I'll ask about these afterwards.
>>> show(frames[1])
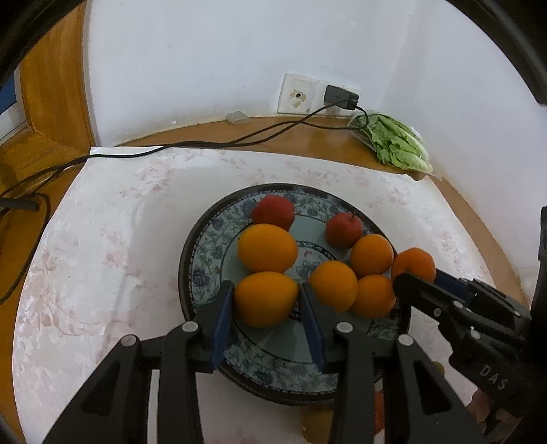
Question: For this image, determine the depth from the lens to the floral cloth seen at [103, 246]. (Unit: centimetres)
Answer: Somewhere near 13.3 cm.

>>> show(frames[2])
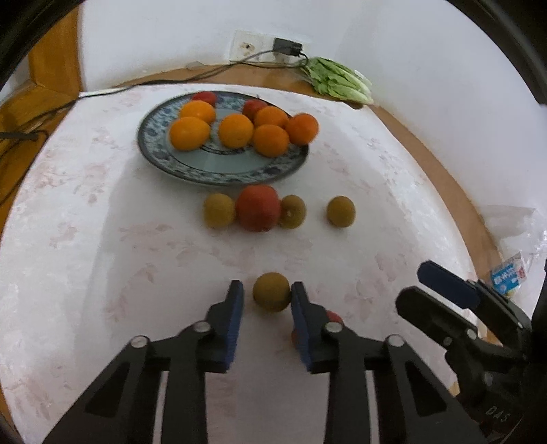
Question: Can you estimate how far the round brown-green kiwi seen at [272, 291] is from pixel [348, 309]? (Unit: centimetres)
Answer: Just about 7.1 cm.

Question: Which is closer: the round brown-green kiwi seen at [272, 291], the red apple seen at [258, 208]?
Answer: Should be the round brown-green kiwi.

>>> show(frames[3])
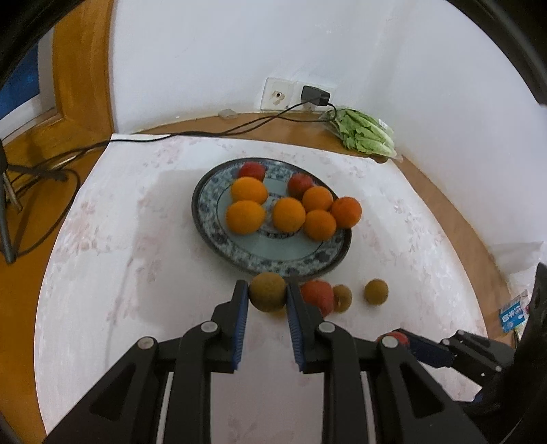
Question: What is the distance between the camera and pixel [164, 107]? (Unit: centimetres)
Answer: Depth: 31.1 cm.

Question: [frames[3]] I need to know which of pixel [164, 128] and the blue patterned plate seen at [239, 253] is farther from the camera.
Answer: Pixel [164, 128] is the more distant one.

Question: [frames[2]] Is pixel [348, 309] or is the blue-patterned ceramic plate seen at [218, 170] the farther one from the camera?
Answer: The blue-patterned ceramic plate seen at [218, 170] is deeper.

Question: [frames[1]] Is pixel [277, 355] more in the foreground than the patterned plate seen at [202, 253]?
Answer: yes

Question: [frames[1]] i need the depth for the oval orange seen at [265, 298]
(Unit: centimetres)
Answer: Close to 10.4 cm.

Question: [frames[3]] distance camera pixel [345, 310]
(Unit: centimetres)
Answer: About 16.8 cm from the camera.

